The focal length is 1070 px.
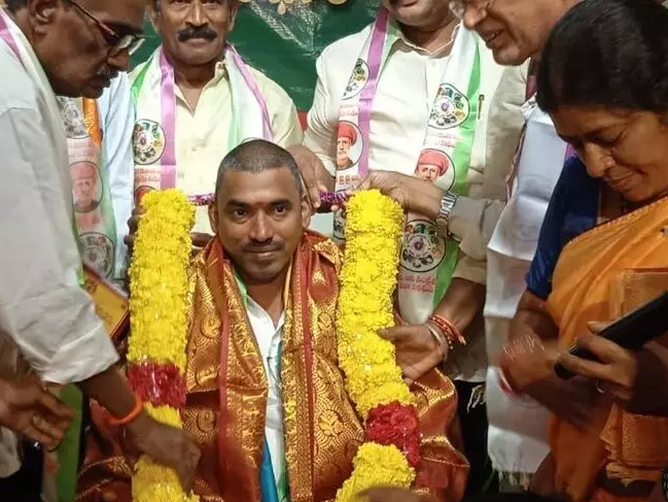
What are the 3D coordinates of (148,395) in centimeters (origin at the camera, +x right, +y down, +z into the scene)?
(-51, 39, 293)

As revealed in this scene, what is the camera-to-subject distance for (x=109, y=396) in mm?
2237

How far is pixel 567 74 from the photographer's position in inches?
69.4

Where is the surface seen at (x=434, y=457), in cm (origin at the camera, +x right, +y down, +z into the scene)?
(29, 59, 308)

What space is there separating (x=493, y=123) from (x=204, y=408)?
1.16 m

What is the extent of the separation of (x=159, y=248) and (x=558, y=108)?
5.13 ft

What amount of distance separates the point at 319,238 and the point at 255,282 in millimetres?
243

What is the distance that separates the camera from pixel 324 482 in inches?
118

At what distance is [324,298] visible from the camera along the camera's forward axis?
3.16 m

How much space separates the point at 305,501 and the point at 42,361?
1151mm

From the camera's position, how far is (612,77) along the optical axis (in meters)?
1.72

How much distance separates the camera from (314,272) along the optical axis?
320cm

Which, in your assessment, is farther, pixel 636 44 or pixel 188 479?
pixel 188 479

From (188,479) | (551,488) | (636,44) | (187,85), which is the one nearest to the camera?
(636,44)

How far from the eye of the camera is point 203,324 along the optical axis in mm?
3112

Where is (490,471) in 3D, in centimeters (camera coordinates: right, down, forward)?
(48, 68, 334)

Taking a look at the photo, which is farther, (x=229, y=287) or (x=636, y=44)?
(x=229, y=287)

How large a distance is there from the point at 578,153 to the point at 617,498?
0.60 m

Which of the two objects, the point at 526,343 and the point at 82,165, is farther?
the point at 82,165

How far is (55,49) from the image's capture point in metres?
2.22

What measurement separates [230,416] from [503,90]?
1204 millimetres

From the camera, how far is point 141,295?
9.97 ft

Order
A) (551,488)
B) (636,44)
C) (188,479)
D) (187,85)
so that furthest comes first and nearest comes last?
(187,85) > (188,479) > (551,488) > (636,44)
